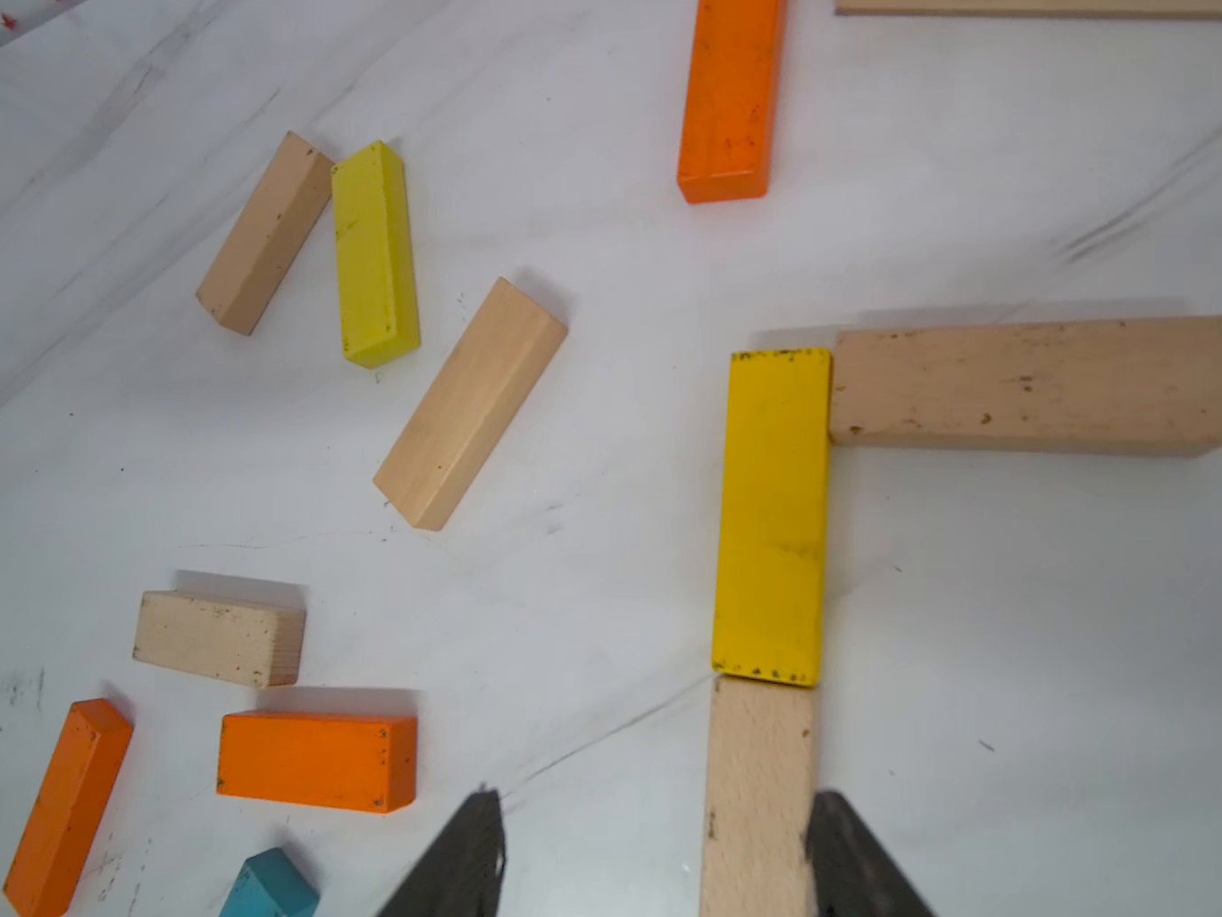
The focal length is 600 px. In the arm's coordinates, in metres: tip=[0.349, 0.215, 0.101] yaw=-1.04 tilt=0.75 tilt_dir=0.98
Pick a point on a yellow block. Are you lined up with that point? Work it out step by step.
Yellow block: pixel (767, 638)
Where the gripper would land if it went straight down: (753, 747)
Offset right in the image ≈ 0.005 m
Offset up in the image ≈ 0.027 m
Image right, in the arm's axes = (cos(yaw), sin(yaw)) = (cos(-1.04), sin(-1.04)) = (0.506, -0.862)
Image up, in the arm's axes = (-sin(yaw), cos(yaw)) = (0.862, 0.506)
Move = offset right × image right + offset up × image up = 0.005 × (0.506, -0.862) + 0.027 × (0.862, 0.506) = (0.026, 0.009) m
New position = tip + move = (0.349, 0.215) + (0.026, 0.009) = (0.375, 0.224) m
Distance to move = √(0.026² + 0.009²) = 0.028 m
Lined up (within 0.02 m)? 0.028 ≥ 0.02, so no
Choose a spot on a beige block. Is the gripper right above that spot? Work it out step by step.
Beige block: pixel (201, 635)
Where the gripper would land if it went straight down: (753, 747)
Offset right in the image ≈ -0.234 m
Offset up in the image ≈ 0.024 m
Image right, in the arm's axes = (cos(yaw), sin(yaw)) = (cos(-1.04), sin(-1.04)) = (0.506, -0.862)
Image up, in the arm's axes = (-sin(yaw), cos(yaw)) = (0.862, 0.506)
Move = offset right × image right + offset up × image up = -0.234 × (0.506, -0.862) + 0.024 × (0.862, 0.506) = (-0.098, 0.214) m
New position = tip + move = (0.349, 0.215) + (-0.098, 0.214) = (0.251, 0.429) m
Distance to move = √((-0.098)² + 0.214²) = 0.235 m
Lined up (within 0.02 m)? 0.235 ≥ 0.02, so no
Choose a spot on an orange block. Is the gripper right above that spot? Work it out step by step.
Orange block: pixel (88, 753)
Where the gripper would land if it went straight down: (753, 747)
Offset right in the image ≈ -0.302 m
Offset up in the image ≈ -0.027 m
Image right, in the arm's axes = (cos(yaw), sin(yaw)) = (cos(-1.04), sin(-1.04)) = (0.506, -0.862)
Image up, in the arm's axes = (-sin(yaw), cos(yaw)) = (0.862, 0.506)
Move = offset right × image right + offset up × image up = -0.302 × (0.506, -0.862) + (-0.027) × (0.862, 0.506) = (-0.176, 0.247) m
New position = tip + move = (0.349, 0.215) + (-0.176, 0.247) = (0.173, 0.462) m
Distance to move = √((-0.176)² + 0.247²) = 0.303 m
Lined up (within 0.02 m)? 0.303 ≥ 0.02, so no
